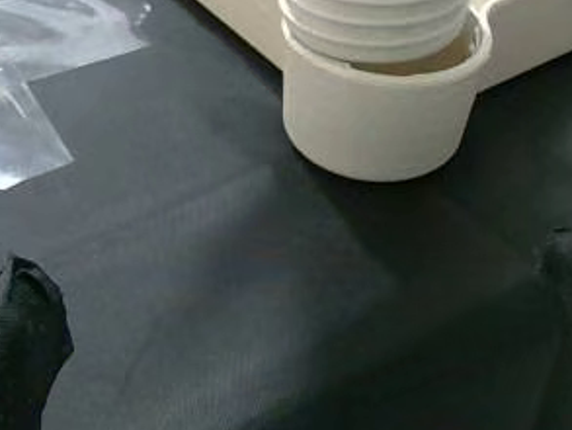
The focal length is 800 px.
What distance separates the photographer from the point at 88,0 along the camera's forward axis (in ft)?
0.904

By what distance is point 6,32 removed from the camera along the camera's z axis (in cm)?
26.0

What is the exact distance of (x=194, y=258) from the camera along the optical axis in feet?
0.637

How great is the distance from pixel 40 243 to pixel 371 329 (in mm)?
83

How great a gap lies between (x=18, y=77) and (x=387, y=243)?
0.416ft

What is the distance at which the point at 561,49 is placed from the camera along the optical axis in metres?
0.236

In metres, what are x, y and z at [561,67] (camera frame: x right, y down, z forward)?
(0.085, -0.045, 0.246)

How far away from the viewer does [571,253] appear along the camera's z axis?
0.338ft

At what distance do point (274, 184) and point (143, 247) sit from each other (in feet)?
0.129

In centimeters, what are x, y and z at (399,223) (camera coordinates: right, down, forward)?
(2.9, 0.2, 20.3)

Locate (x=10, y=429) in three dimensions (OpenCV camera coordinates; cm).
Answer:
(-3.0, 2.3, 8.5)

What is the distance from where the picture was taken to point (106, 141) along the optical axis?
0.223m

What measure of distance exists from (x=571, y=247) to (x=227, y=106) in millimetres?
147

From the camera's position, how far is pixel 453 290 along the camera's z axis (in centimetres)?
18.9

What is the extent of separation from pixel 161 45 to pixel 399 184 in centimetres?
9.6

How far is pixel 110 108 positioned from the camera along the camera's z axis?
0.234 meters

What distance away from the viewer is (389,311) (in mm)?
184

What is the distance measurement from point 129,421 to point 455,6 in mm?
114
